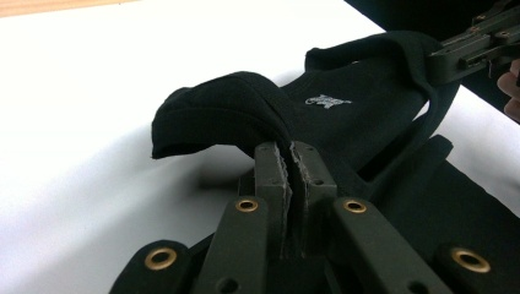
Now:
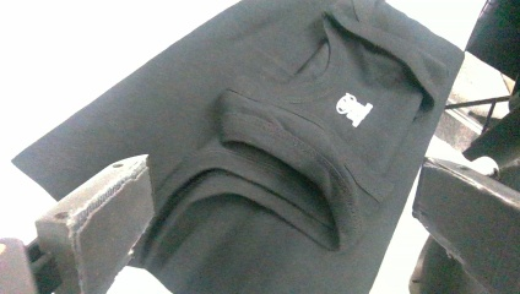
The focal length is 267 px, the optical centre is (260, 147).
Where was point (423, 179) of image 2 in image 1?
on the gripper
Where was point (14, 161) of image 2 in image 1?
out of view
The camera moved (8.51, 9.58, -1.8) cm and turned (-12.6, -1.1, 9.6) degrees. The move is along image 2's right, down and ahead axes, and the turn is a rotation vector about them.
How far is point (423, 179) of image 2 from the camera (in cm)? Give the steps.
In image 1: it moves with the camera, so can't triangulate
Depth ≈ 8.2 cm
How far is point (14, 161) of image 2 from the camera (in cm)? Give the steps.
In image 1: out of view, so can't triangulate
Depth ≈ 15.7 cm
